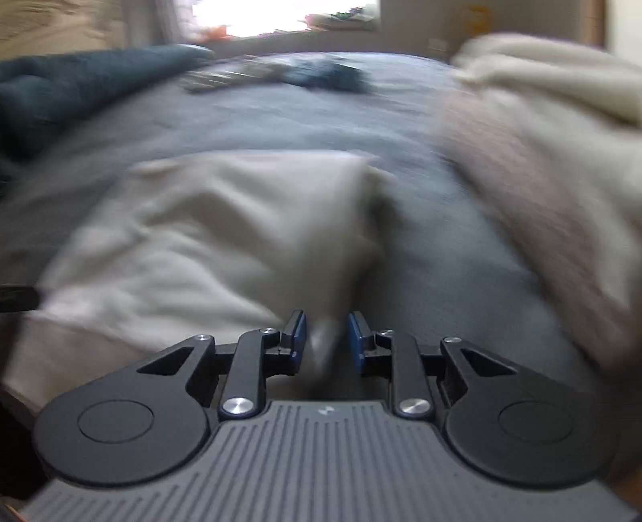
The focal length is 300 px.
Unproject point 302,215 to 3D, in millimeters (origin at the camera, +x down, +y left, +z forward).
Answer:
(-24, 16, 200)

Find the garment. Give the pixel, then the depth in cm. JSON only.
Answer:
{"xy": [225, 224], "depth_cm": 20.5}

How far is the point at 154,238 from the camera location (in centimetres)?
20.5

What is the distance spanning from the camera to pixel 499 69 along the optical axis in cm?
18.0

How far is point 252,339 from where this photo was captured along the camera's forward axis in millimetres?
89

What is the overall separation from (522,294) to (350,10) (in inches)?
105.38

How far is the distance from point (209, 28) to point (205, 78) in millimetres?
1862

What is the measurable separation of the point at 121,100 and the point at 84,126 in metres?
0.203

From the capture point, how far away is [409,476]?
39 mm

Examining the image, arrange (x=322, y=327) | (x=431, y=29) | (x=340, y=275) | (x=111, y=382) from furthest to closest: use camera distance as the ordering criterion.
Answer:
(x=431, y=29) > (x=340, y=275) > (x=322, y=327) > (x=111, y=382)

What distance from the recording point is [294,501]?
3.4 centimetres

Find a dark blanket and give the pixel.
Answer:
(72, 88)

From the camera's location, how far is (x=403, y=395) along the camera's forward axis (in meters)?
0.062

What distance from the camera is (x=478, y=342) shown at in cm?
16.4

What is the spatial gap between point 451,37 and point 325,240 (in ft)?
7.771

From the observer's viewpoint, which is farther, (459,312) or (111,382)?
(459,312)

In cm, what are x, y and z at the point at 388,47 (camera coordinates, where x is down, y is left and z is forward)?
(-152.2, -46.0, 182.5)

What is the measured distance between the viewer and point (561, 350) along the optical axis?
15.2 centimetres

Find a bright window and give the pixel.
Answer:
(280, 15)
